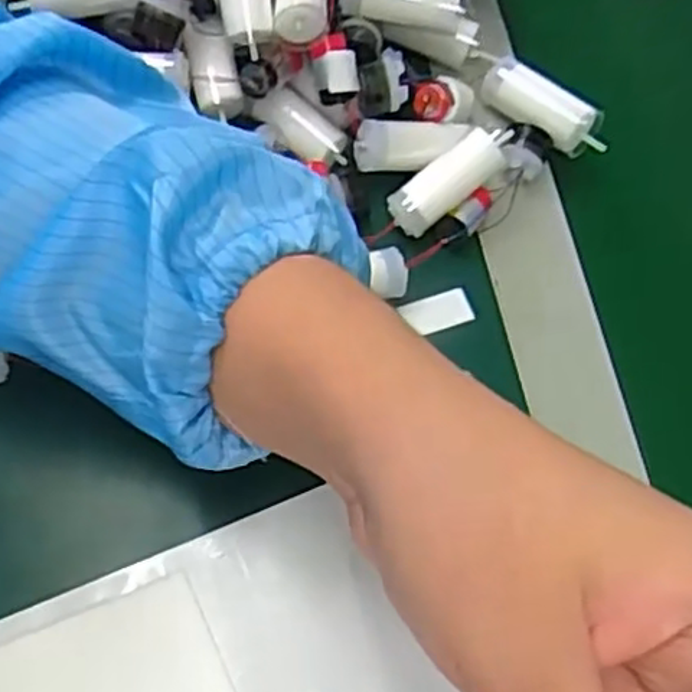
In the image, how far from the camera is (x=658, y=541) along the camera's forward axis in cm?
19.4

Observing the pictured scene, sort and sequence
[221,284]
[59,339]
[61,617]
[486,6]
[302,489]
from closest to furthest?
[221,284] → [59,339] → [61,617] → [302,489] → [486,6]

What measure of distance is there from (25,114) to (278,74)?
14.0 centimetres

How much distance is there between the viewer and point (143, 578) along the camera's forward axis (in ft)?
1.029

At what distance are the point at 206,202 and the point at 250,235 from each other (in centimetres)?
1.4

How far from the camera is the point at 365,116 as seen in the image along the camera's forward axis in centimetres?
38.0

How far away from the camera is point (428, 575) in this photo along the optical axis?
0.636ft

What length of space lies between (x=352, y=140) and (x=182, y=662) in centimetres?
22.8

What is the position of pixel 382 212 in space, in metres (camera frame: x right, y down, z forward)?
(0.014, -0.056, 0.382)

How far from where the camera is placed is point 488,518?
193 mm

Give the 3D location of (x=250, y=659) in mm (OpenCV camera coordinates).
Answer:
(-36, 117, 308)

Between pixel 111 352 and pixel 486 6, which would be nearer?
pixel 111 352

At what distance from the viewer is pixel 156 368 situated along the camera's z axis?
0.233 metres

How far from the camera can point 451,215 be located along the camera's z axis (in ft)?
1.248

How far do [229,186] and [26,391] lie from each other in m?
0.150

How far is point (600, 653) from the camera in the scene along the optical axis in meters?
0.194

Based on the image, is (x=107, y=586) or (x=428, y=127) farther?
(x=428, y=127)

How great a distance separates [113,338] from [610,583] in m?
0.158

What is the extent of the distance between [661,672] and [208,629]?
17.2cm

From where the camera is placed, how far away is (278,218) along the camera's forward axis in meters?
0.247

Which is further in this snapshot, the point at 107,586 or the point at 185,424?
the point at 107,586

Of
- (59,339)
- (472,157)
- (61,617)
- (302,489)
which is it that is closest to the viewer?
(59,339)

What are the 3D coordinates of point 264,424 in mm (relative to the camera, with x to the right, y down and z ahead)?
(-24, 23, 244)
